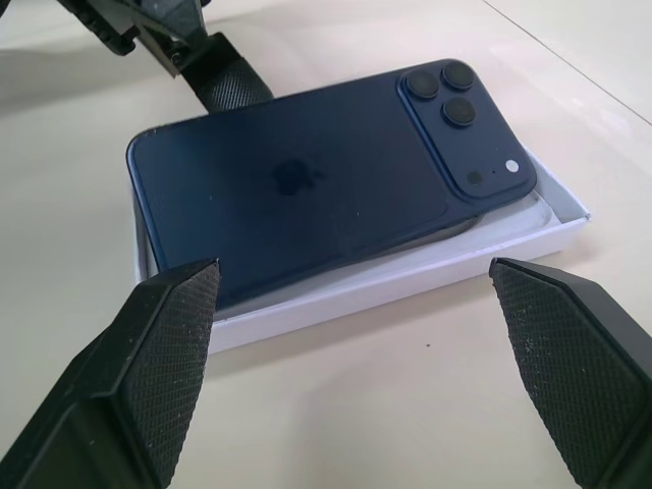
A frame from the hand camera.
[request] What depth would a depth sensor at the camera report for the point at (159, 181) (centimeters)?
[reply] around 16.0 centimeters
[request] Say the depth of the white box at (509, 248). Use centimeters.
[reply] around 18.0 centimeters
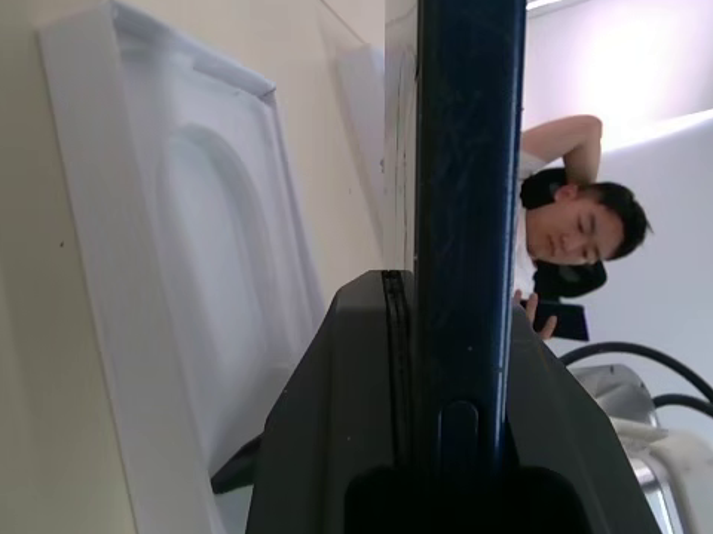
[request] What depth would a depth sensor at the camera report for the phone at (458, 98) (centimeters)?
[reply] around 5.6 centimeters
[request] Say the depth of the point at (131, 227). Use centimeters.
[reply] around 14.2 centimeters
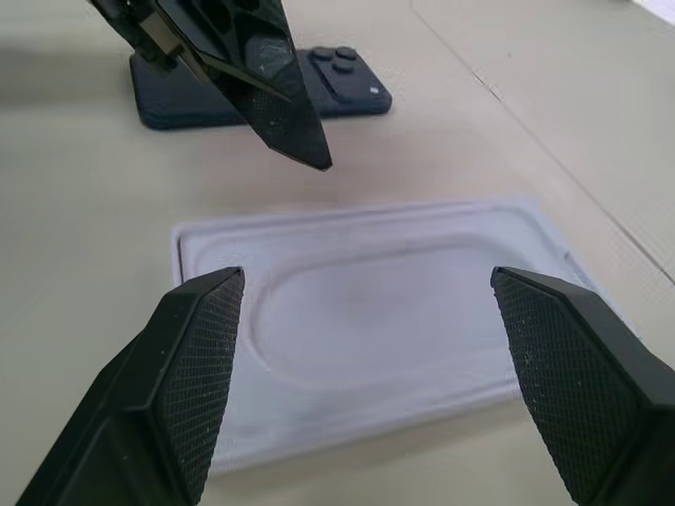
[request] What depth would a depth sensor at the camera report for the point at (292, 124) (centimeters)?
[reply] around 14.6 centimeters
[request] Say the depth of the point at (119, 91). Use centimeters.
[reply] around 26.8 centimeters
